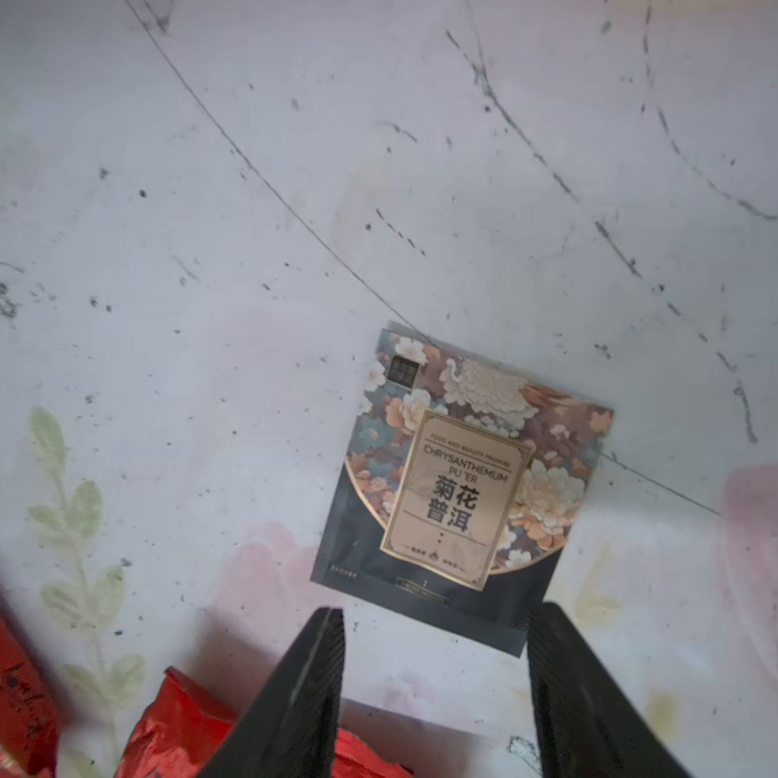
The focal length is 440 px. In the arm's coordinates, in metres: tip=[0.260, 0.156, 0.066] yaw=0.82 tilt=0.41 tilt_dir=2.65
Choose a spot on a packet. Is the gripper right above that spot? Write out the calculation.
Packet: at (474, 449)
Going straight down, the gripper lands at: (452, 525)
Gap right in the image ≈ 0.007 m
Gap up in the image ≈ 0.026 m
Image right, in the arm's axes = (cos(yaw), sin(yaw)) = (cos(0.82), sin(0.82)) = (0.682, 0.731)
Image up, in the arm's axes = (-sin(yaw), cos(yaw)) = (-0.731, 0.682)
Move = gap right * image right + gap up * image up = 0.007 * (0.682, 0.731) + 0.026 * (-0.731, 0.682) = (-0.014, 0.023) m
Goal = tip + move = (0.260, 0.156) + (-0.014, 0.023) = (0.246, 0.179) m
Length of the move = sqrt((-0.014)^2 + 0.023^2) = 0.027 m
Lined up (within 0.02 m)? 0.027 >= 0.02, so no
